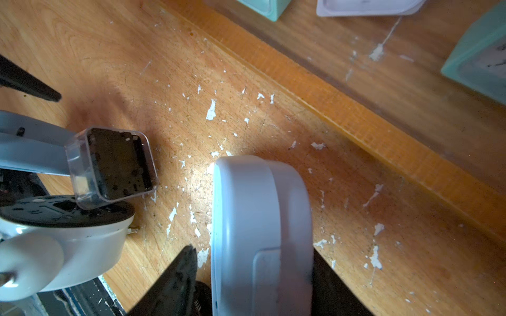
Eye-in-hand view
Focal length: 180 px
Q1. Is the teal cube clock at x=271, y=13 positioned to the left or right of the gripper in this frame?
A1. right

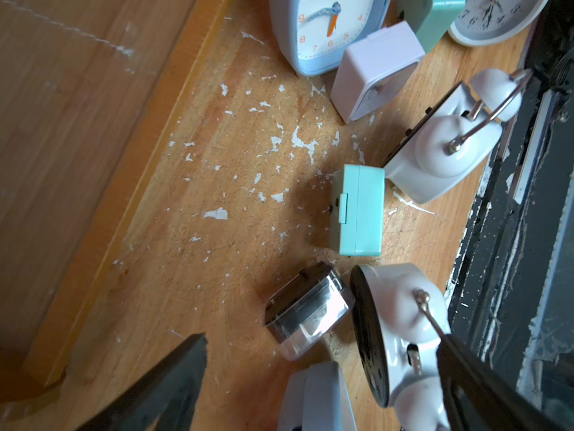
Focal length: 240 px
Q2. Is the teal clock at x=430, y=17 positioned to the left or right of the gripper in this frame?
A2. right

